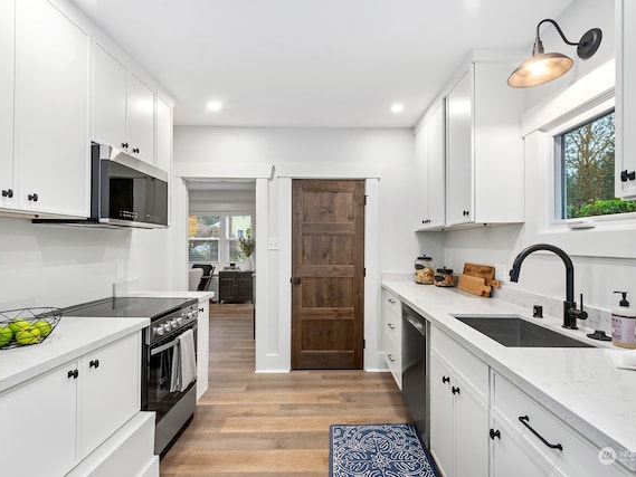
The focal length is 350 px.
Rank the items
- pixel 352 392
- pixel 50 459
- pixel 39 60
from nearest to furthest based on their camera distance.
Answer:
1. pixel 50 459
2. pixel 39 60
3. pixel 352 392

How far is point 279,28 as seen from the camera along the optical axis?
6.61 ft

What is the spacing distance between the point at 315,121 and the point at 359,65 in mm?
1132

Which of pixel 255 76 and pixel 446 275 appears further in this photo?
pixel 446 275

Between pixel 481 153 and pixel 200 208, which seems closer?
pixel 481 153

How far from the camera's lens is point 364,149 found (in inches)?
146

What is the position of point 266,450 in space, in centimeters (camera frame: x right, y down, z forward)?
(-33, 136, 223)

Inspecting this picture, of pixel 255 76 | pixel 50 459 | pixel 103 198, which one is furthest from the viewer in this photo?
pixel 255 76

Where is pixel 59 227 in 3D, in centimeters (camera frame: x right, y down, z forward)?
(-150, -7, 207)

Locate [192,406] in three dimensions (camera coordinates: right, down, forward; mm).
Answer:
(-910, 1223, 2564)

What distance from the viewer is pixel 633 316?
1.30 m

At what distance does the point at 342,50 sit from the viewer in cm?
223

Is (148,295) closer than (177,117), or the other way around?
(148,295)

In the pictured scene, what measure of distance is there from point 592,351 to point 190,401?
2.42 metres

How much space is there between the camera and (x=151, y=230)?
308 cm

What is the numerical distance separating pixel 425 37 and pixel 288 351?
118 inches

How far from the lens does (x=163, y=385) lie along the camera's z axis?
207 cm

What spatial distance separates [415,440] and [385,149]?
271cm

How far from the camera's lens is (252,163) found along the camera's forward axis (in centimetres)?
366

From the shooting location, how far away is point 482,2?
1.78m

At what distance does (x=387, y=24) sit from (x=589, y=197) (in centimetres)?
144

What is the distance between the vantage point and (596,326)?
1.58m

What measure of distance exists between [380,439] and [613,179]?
79.6 inches
